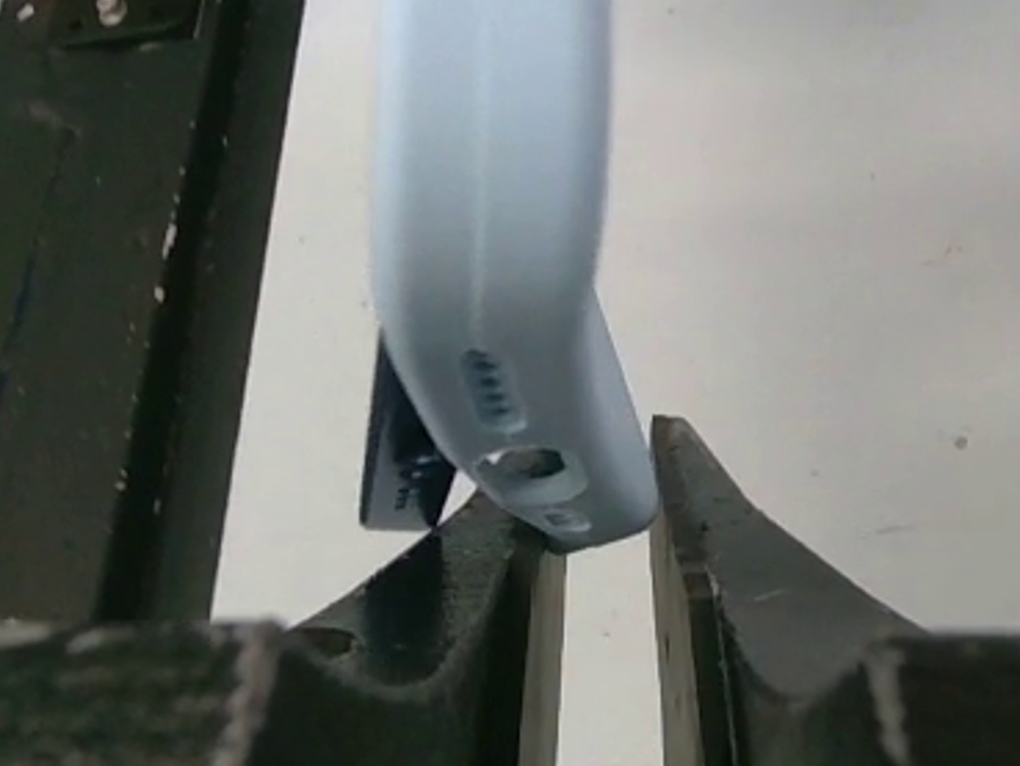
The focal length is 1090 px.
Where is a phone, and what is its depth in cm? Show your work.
Location: (493, 100)
Edge pixels: (377, 104), (609, 88)
Size in pixels = √((609 − 377)² + (104 − 88)²) = 233 px
Physical size ≈ 1.2 cm
Distance = focal length × physical size ÷ size in pixels = 1090 × 1.2 ÷ 233 = 5.6 cm
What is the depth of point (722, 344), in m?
0.37
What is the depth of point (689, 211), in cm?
39.5
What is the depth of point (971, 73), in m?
0.40
